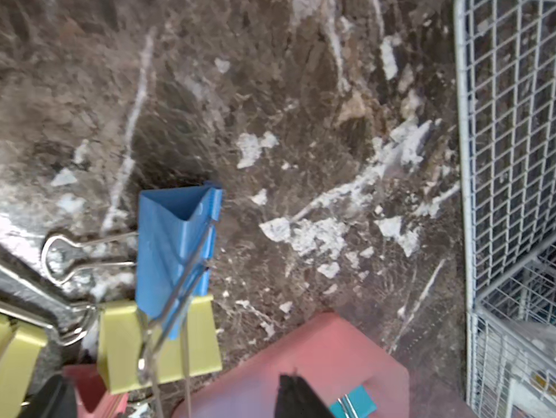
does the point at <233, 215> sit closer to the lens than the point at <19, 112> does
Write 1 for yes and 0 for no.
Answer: 0
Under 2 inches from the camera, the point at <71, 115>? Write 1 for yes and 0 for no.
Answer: 0
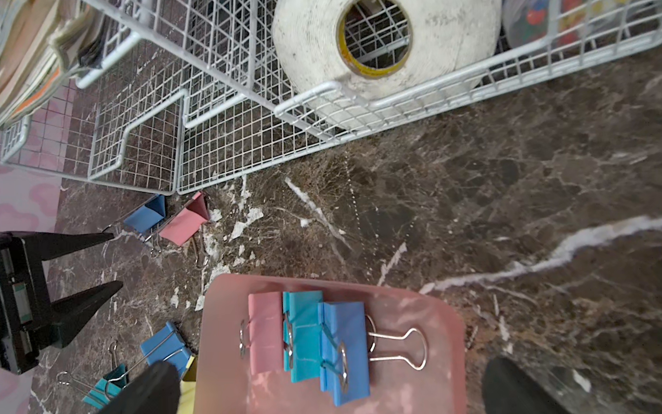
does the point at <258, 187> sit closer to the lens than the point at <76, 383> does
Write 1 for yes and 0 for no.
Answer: 1
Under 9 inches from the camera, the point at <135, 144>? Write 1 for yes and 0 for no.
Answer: 0
